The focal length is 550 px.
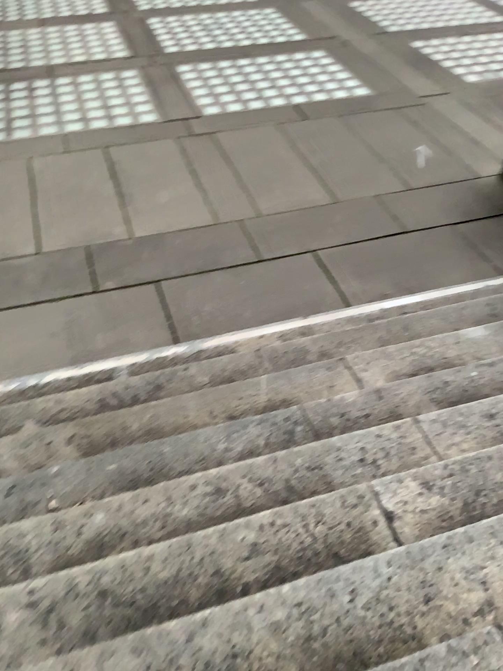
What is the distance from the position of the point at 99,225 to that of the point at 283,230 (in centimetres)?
159

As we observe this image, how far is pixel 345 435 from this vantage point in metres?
2.48

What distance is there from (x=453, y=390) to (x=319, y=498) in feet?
3.70

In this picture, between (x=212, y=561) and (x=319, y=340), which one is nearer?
(x=212, y=561)

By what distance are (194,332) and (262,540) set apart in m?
2.12

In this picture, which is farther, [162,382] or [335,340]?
[335,340]

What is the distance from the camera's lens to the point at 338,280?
433 cm

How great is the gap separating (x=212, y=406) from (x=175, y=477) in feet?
2.04

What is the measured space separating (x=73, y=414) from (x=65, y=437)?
231 millimetres

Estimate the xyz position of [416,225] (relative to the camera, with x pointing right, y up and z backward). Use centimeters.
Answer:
(149, 92, -498)

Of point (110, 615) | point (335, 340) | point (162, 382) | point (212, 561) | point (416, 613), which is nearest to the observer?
point (416, 613)

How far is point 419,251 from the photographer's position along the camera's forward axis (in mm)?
4641

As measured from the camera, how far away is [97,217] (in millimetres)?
4879

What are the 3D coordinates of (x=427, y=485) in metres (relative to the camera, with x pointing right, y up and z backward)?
(0.66, -0.59, -2.08)

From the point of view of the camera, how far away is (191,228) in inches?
192

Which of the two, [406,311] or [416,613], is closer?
[416,613]

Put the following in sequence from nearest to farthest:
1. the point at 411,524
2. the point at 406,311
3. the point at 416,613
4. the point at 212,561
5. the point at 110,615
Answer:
the point at 416,613 → the point at 110,615 → the point at 212,561 → the point at 411,524 → the point at 406,311

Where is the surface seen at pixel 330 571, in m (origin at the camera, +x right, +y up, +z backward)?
(0.25, -0.75, -1.72)

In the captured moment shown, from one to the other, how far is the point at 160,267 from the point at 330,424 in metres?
2.30

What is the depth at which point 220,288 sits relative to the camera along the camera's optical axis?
13.9ft

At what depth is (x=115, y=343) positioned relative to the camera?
3795mm

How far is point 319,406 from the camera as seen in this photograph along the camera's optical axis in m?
2.78

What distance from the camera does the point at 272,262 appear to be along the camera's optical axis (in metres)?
4.50
